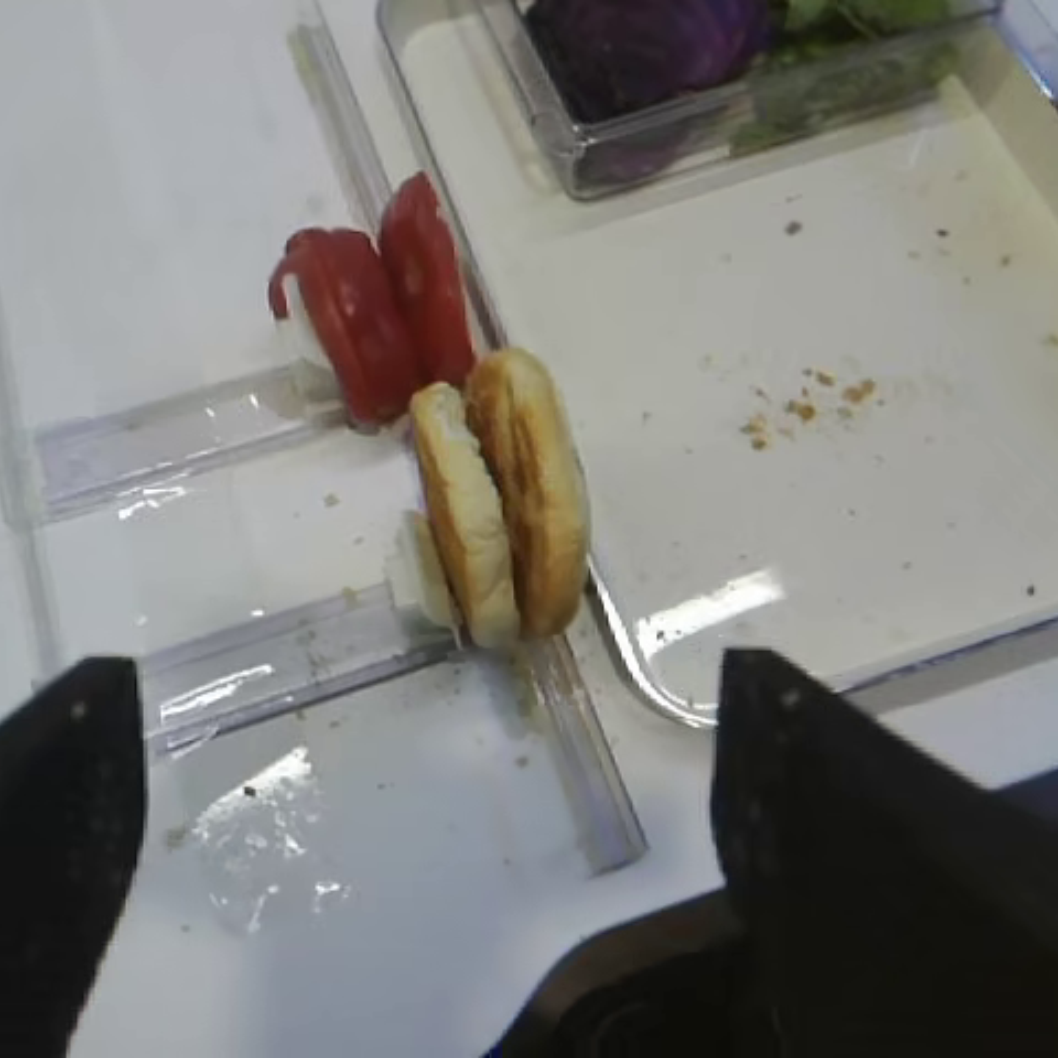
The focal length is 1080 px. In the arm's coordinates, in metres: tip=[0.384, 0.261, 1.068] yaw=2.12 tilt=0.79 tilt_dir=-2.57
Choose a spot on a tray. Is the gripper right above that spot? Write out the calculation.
Tray: at (862, 642)
Spot straight below the gripper: (439, 879)
Offset right in the image ≈ 0.150 m
Offset up in the image ≈ 0.076 m
Image right, in the arm's axes = (cos(yaw), sin(yaw)) = (cos(2.12), sin(2.12)) = (-0.522, 0.853)
Image up, in the arm's axes = (-sin(yaw), cos(yaw)) = (-0.853, -0.522)
Move = offset right · image right + offset up · image up = 0.150 · (-0.522, 0.853) + 0.076 · (-0.853, -0.522) = (-0.143, 0.088) m
New position = tip + move = (0.384, 0.261) + (-0.143, 0.088) = (0.241, 0.349) m
Distance to move = √((-0.143)² + 0.088²) = 0.168 m
Lined up (within 0.02 m)? 0.168 ≥ 0.02, so no
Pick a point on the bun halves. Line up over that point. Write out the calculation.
Bun halves: at (499, 521)
Spot straight below the gripper: (439, 879)
Offset right in the image ≈ 0.019 m
Offset up in the image ≈ 0.091 m
Image right, in the arm's axes = (cos(yaw), sin(yaw)) = (cos(2.12), sin(2.12)) = (-0.522, 0.853)
Image up, in the arm's axes = (-sin(yaw), cos(yaw)) = (-0.853, -0.522)
Move = offset right · image right + offset up · image up = 0.019 · (-0.522, 0.853) + 0.091 · (-0.853, -0.522) = (-0.088, -0.031) m
New position = tip + move = (0.384, 0.261) + (-0.088, -0.031) = (0.296, 0.230) m
Distance to move = √((-0.088)² + (-0.031)²) = 0.093 m
Already lined up (within 0.02 m)? 0.093 ≥ 0.02, so no
